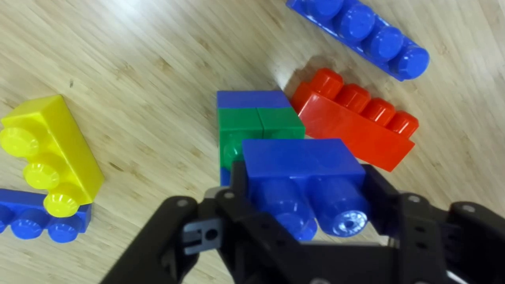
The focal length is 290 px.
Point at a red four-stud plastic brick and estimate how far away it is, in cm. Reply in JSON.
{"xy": [355, 126], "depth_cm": 27.3}
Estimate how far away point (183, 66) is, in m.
0.257
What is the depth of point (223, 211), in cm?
11.2
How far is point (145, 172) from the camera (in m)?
0.311
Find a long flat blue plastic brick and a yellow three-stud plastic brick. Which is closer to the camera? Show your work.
Long flat blue plastic brick: pixel (357, 24), depth ~ 21.8 cm
Yellow three-stud plastic brick: pixel (67, 150), depth ~ 24.9 cm
Comparison: 21.8 < 24.9
Closer: long flat blue plastic brick
